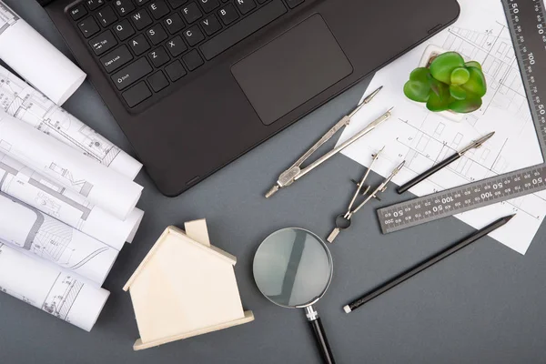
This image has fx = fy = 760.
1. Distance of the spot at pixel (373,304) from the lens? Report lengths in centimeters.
About 73.0 cm
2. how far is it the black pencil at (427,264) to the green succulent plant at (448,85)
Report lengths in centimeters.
About 17.3 cm
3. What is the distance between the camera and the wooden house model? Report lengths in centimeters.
About 66.4 cm
